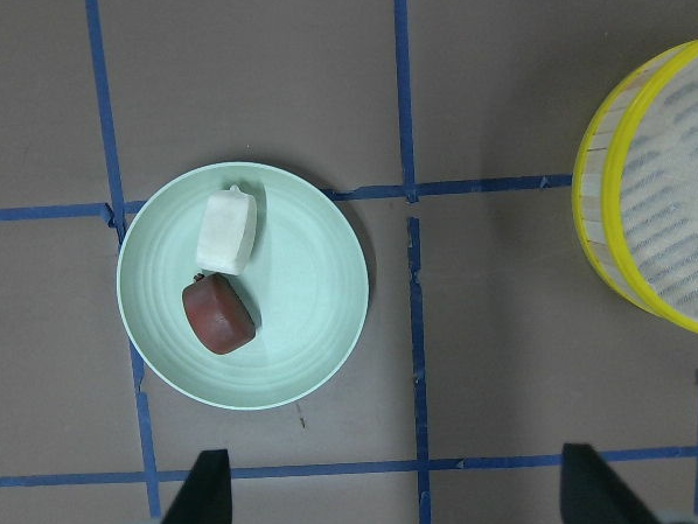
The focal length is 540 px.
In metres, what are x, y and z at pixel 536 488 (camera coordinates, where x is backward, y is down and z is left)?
(-0.477, 0.201, -0.166)

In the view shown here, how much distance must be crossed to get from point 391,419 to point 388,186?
0.202m

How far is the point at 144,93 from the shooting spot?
1.440ft

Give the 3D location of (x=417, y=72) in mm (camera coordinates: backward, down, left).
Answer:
(-431, -150, -54)

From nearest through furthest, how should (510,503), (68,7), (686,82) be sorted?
(686,82)
(68,7)
(510,503)

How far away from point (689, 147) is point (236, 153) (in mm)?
349

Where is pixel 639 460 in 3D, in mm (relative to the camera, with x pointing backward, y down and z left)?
(-470, 174, -254)

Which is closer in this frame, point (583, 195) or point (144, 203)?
point (583, 195)

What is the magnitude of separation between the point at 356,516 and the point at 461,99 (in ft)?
1.220

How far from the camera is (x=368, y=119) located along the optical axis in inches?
17.19

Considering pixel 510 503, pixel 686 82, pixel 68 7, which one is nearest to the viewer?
pixel 686 82

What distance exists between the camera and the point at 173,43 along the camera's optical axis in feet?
1.420

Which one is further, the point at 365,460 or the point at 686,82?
the point at 365,460

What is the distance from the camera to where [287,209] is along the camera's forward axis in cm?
44.3

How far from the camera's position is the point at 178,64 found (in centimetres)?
43.5

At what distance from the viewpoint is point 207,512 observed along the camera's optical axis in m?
0.125

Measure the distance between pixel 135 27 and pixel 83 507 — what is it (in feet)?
1.381

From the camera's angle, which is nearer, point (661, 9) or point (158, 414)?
point (661, 9)

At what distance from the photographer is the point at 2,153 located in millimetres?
448

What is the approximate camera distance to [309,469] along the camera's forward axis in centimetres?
48.0

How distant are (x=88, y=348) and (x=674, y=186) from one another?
494 millimetres

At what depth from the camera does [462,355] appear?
0.462 metres

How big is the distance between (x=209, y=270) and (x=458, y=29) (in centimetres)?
27.8
